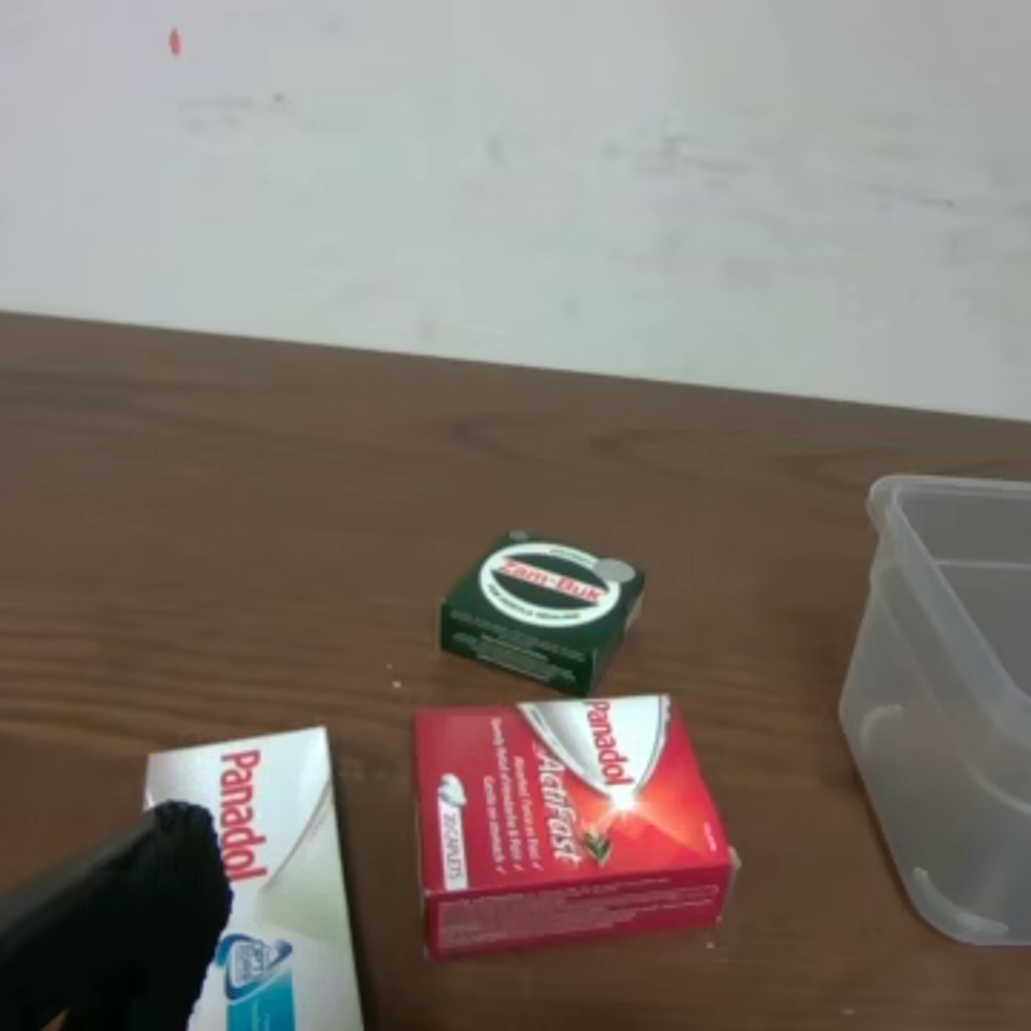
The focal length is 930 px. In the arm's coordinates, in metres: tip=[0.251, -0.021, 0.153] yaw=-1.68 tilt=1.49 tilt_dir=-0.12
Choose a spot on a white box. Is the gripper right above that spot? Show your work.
White box: pixel (282, 972)
Going straight down, the gripper lands: below the image
Offset right in the image ≈ -0.064 m
Offset up in the image ≈ 0.069 m
Image right, in the arm's axes = (cos(yaw), sin(yaw)) = (cos(-1.68), sin(-1.68)) = (-0.109, -0.994)
Image up, in the arm's axes = (-sin(yaw), cos(yaw)) = (0.994, -0.109)
Move = offset right × image right + offset up × image up = -0.064 × (-0.109, -0.994) + 0.069 × (0.994, -0.109) = (0.076, 0.056) m
Goal = tip + move = (0.251, -0.021) + (0.076, 0.056) = (0.327, 0.035) m
Length of the move = √(0.076² + 0.056²) = 0.094 m
Lined up (within 0.02 m)? 0.094 ≥ 0.02, so no
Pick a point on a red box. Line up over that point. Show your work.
Red box: pixel (574, 849)
Going straight down, the gripper lands: below the image
Offset right in the image ≈ 0.004 m
Offset up in the image ≈ 0.112 m
Image right, in the arm's axes = (cos(yaw), sin(yaw)) = (cos(-1.68), sin(-1.68)) = (-0.109, -0.994)
Image up, in the arm's axes = (-sin(yaw), cos(yaw)) = (0.994, -0.109)
Move = offset right × image right + offset up × image up = 0.004 × (-0.109, -0.994) + 0.112 × (0.994, -0.109) = (0.111, -0.016) m
Goal = tip + move = (0.251, -0.021) + (0.111, -0.016) = (0.362, -0.037) m
Length of the move = √(0.111² + (-0.016)²) = 0.112 m
Lined up before the move (within 0.02 m)? 0.112 ≥ 0.02, so no
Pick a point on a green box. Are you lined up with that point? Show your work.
Green box: pixel (536, 614)
Going straight down, the gripper lands: below the image
Offset right in the image ≈ -0.018 m
Offset up in the image ≈ 0.223 m
Image right, in the arm's axes = (cos(yaw), sin(yaw)) = (cos(-1.68), sin(-1.68)) = (-0.109, -0.994)
Image up, in the arm's axes = (-sin(yaw), cos(yaw)) = (0.994, -0.109)
Move = offset right × image right + offset up × image up = -0.018 × (-0.109, -0.994) + 0.223 × (0.994, -0.109) = (0.224, -0.006) m
Goal = tip + move = (0.251, -0.021) + (0.224, -0.006) = (0.475, -0.027) m
Length of the move = √(0.224² + (-0.006)²) = 0.224 m
Lined up (within 0.02 m)? 0.224 ≥ 0.02, so no
